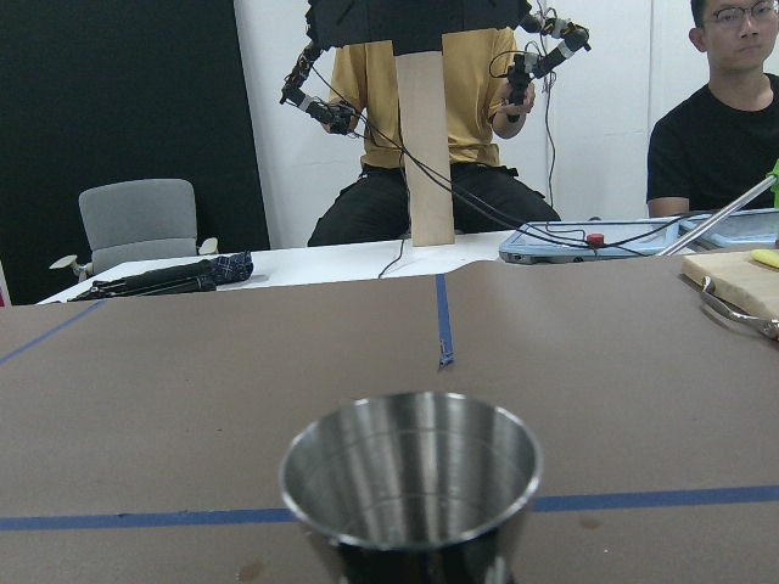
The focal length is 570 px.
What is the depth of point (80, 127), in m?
2.309
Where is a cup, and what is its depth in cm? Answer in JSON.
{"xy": [409, 487], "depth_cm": 12.6}
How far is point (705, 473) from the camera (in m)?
0.270
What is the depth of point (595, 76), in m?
2.323
